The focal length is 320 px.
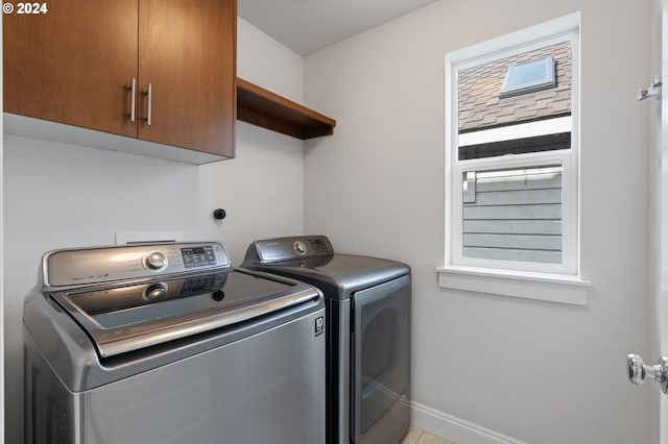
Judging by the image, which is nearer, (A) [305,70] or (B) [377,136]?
(B) [377,136]

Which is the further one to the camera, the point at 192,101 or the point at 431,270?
the point at 431,270

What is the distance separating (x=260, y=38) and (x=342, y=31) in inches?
21.9

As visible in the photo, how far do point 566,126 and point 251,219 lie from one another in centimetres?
186

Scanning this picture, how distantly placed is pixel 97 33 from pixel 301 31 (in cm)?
137

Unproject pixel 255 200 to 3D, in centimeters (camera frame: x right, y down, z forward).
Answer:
(-52, -14, 213)

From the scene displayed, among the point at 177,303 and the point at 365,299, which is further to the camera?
the point at 365,299

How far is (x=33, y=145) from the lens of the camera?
126 centimetres

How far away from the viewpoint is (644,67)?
4.39 feet

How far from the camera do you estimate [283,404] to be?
3.49 ft

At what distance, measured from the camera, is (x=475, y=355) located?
175 centimetres

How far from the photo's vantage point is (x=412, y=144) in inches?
77.0

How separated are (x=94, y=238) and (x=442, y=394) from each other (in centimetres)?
198

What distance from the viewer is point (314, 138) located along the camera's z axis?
239cm

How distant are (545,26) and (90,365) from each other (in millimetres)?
2205

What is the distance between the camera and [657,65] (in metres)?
1.13

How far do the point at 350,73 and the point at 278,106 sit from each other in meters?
0.63

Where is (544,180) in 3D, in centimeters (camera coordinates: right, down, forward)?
(110, -22, 168)

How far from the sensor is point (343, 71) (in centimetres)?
226

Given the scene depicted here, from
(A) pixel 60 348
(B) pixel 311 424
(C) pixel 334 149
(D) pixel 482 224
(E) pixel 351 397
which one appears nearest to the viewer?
(A) pixel 60 348

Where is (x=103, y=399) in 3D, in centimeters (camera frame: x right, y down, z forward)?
(-50, 38, 69)

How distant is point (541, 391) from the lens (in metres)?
1.58

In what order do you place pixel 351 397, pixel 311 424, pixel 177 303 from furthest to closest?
1. pixel 351 397
2. pixel 311 424
3. pixel 177 303
